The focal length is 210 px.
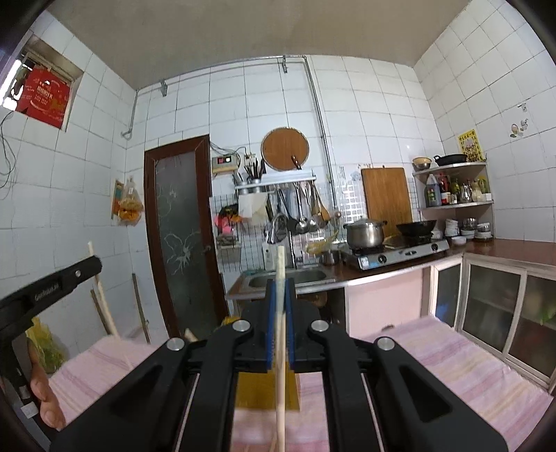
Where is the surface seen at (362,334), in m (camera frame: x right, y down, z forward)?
(0.494, 0.627, 1.083)

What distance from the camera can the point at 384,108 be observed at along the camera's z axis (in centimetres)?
161.8

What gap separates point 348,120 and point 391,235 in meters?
1.035

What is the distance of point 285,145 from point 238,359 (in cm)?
167.4

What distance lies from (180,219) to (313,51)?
2013 millimetres

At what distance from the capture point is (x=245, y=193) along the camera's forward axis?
59.41 inches

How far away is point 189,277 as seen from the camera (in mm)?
1638

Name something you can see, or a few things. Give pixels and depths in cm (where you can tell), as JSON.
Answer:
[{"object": "dark door", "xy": [181, 223], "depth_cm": 162.8}, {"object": "sink counter", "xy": [288, 278]}, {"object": "holder", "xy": [259, 389], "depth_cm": 28.0}, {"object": "pot", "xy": [365, 233], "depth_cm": 120.7}]

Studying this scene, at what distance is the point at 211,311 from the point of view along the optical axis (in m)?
1.635

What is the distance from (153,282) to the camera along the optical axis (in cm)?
162.1

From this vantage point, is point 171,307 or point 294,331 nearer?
point 294,331

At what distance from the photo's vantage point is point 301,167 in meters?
1.602

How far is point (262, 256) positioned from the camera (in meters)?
1.598

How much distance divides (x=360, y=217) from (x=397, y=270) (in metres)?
0.646

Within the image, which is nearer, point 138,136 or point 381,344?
point 381,344

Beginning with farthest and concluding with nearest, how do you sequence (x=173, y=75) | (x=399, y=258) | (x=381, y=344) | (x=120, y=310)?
(x=173, y=75) > (x=120, y=310) > (x=399, y=258) > (x=381, y=344)

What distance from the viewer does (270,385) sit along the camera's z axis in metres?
0.277

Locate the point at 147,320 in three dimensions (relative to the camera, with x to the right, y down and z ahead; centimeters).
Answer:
(-124.3, 87.1, 161.4)
